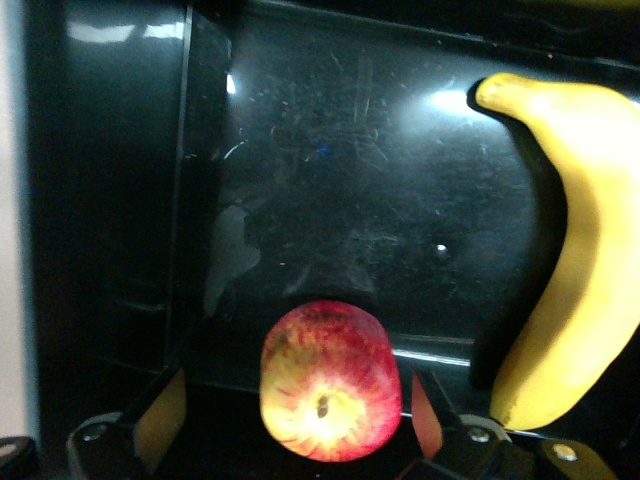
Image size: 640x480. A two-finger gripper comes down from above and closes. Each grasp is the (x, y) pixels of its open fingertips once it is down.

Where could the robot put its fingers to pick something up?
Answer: [[243, 366], [417, 370]]

